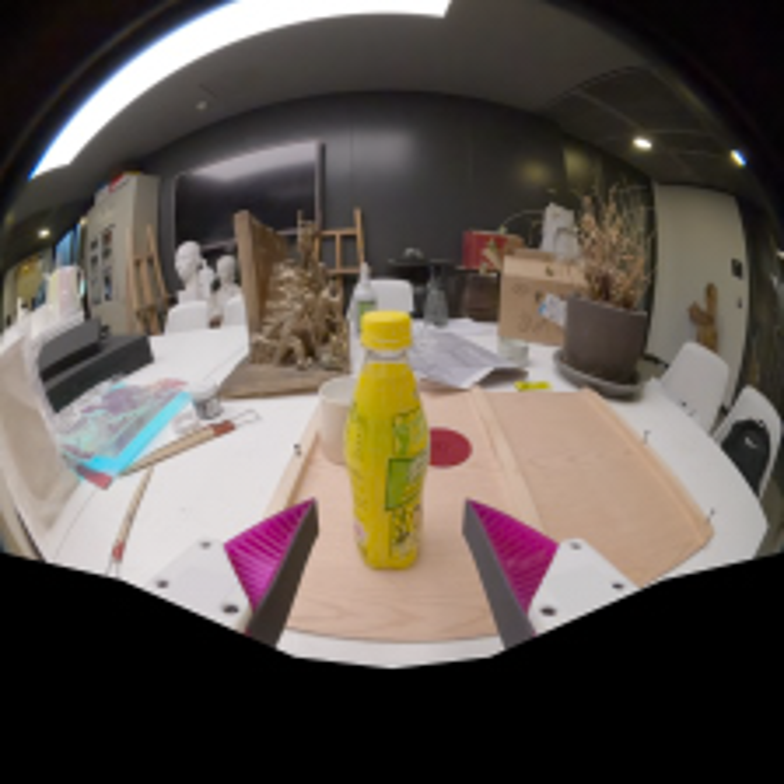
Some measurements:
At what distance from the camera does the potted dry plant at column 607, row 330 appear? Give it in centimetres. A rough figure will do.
About 53 centimetres
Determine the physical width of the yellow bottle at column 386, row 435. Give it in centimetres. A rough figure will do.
About 6 centimetres
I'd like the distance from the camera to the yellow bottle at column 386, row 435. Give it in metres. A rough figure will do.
About 0.19 metres
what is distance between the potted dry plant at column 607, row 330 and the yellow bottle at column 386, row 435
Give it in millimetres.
About 605 millimetres
